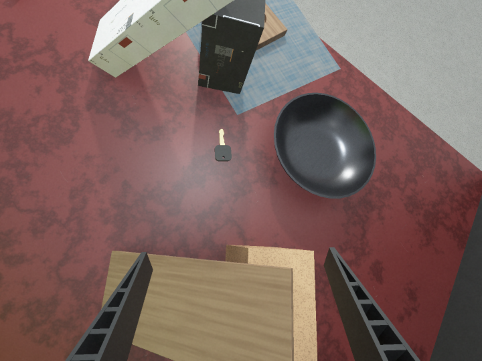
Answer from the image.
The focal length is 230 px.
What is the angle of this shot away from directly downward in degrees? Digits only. 19
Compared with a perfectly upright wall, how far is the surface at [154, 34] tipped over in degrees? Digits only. 0
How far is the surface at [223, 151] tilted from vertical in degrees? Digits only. 90
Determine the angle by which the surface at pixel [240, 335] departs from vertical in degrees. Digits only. 49
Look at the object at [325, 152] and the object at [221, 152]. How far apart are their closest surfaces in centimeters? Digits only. 6
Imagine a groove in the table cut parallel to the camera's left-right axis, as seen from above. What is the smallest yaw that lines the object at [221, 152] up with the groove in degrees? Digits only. 85
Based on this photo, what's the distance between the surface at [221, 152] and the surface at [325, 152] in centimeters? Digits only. 17
